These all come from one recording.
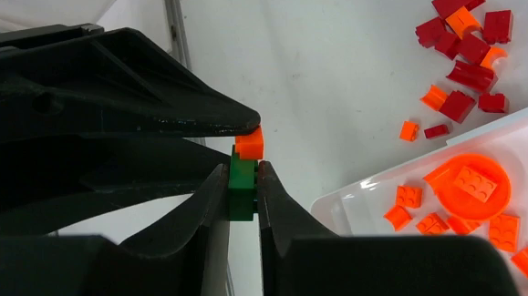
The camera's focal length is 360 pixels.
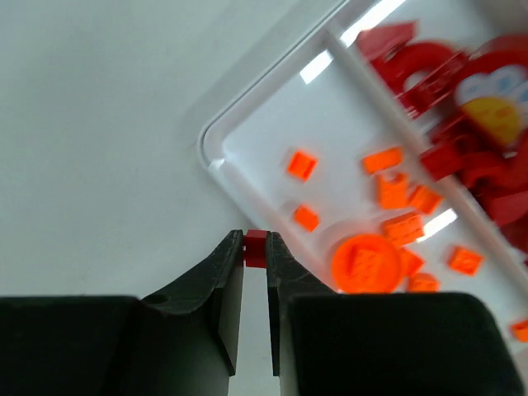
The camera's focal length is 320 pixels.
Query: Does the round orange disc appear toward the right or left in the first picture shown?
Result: right
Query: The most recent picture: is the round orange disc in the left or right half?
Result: right
